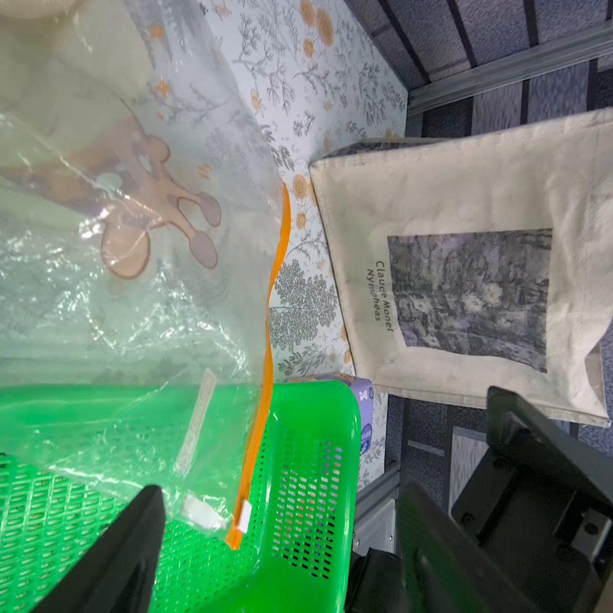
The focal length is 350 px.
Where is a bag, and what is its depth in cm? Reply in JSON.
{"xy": [473, 231], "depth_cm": 37.4}
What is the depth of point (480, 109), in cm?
67.3
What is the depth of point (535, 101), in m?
0.617
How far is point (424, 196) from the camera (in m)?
0.393
